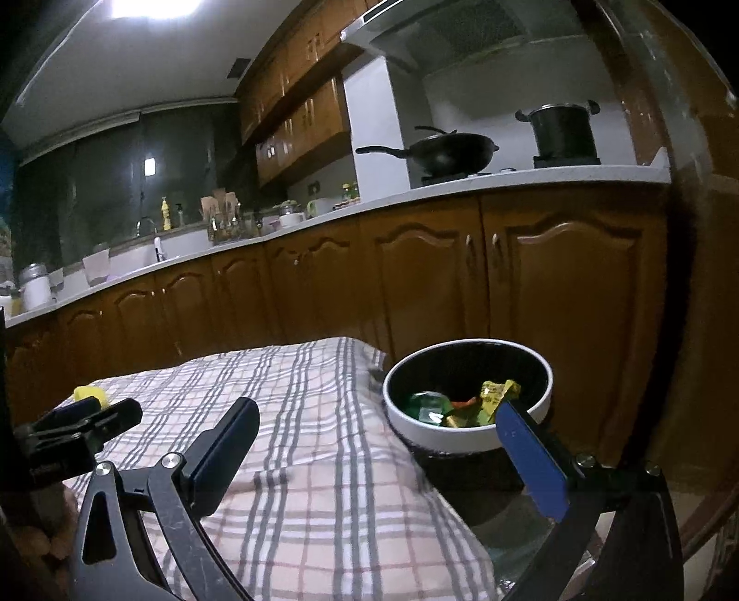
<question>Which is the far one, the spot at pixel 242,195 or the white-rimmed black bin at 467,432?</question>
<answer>spot at pixel 242,195</answer>
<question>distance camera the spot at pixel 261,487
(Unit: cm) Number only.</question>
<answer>21</answer>
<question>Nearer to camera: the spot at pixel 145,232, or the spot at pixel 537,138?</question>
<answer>spot at pixel 537,138</answer>
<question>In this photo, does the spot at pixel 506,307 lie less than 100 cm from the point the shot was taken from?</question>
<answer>yes</answer>
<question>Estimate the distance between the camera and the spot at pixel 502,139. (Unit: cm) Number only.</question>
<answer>94</answer>
